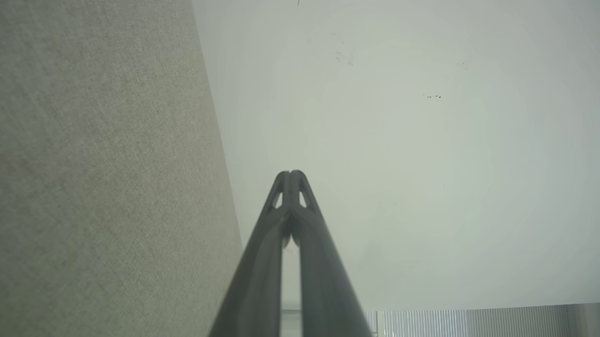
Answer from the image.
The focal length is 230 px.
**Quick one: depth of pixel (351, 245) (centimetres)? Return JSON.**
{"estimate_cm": 88.2}

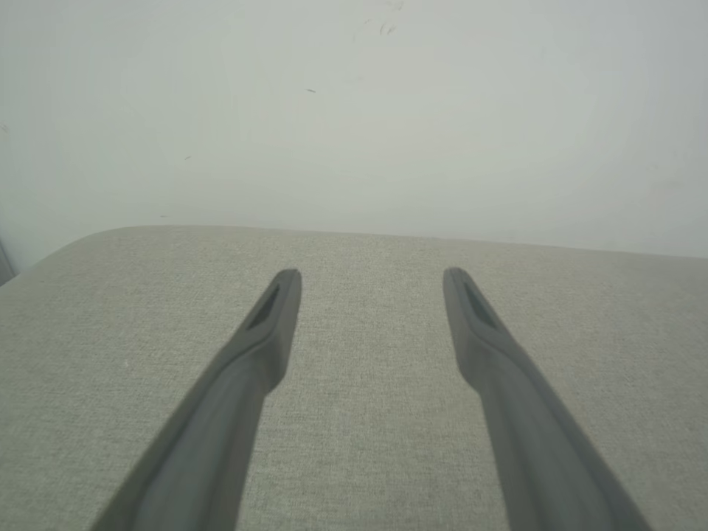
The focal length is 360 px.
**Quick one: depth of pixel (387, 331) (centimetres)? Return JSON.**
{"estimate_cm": 31.0}

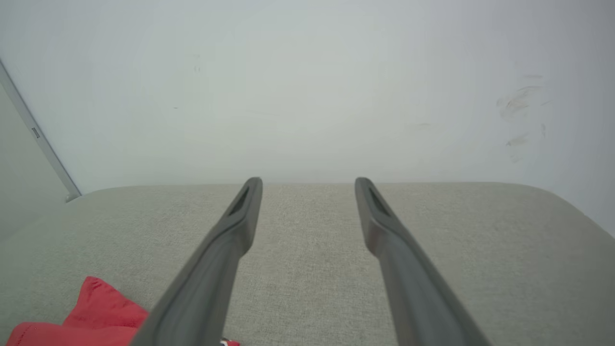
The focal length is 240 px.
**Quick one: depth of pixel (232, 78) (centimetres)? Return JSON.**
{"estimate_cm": 59.3}

